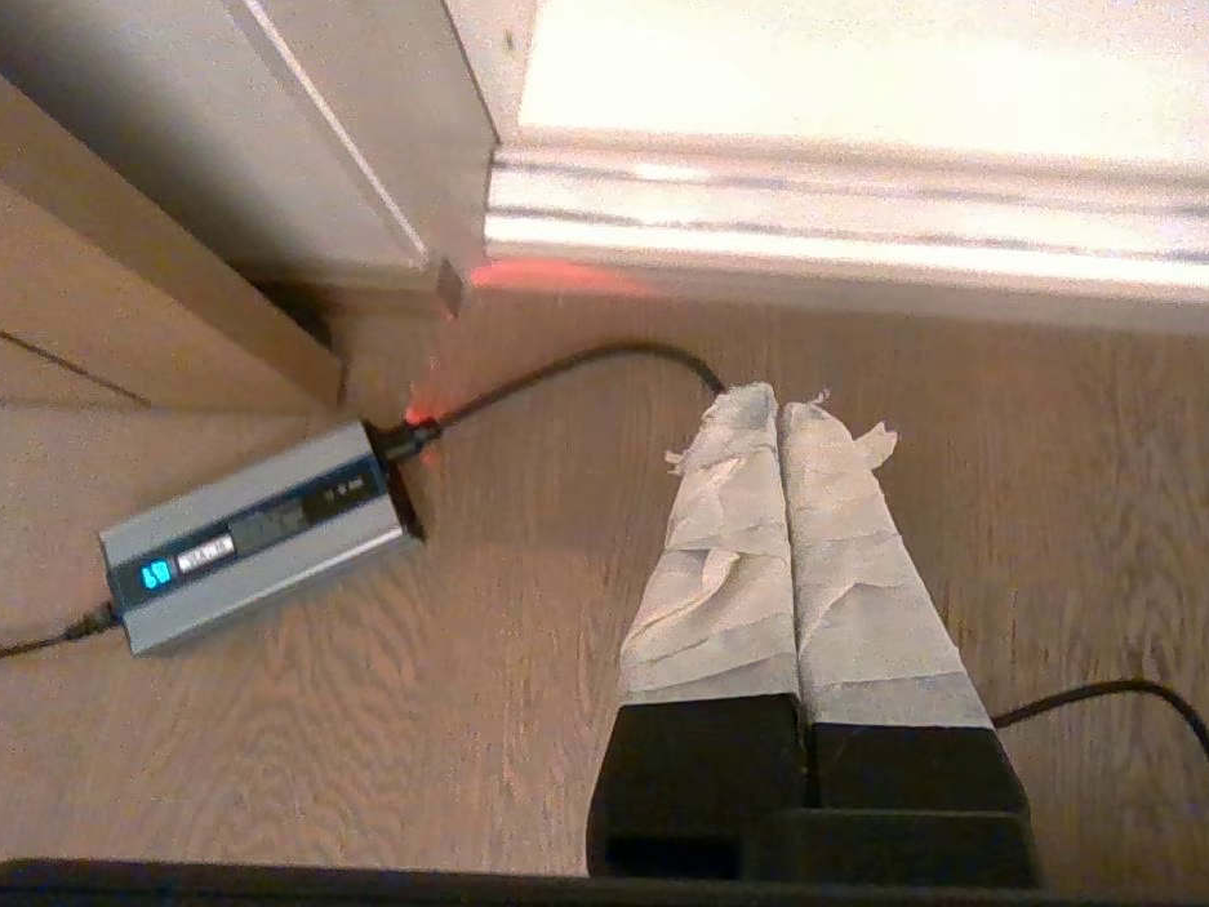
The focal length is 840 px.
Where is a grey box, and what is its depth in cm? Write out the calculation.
Location: (250, 533)
Edges: (109, 600), (390, 477)
Apparent span = sqrt((390 - 109)**2 + (600 - 477)**2) = 307 px
Real span ~ 22.7 cm
Depth = focal length * real span / apparent span = 840 * 22.7 / 307 = 62.1 cm
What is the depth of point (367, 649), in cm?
66.2
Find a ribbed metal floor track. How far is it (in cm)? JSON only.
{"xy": [958, 225], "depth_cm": 66.7}
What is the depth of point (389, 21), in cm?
48.9
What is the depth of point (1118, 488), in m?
0.683
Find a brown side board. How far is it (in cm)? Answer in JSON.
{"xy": [57, 276], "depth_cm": 46.0}
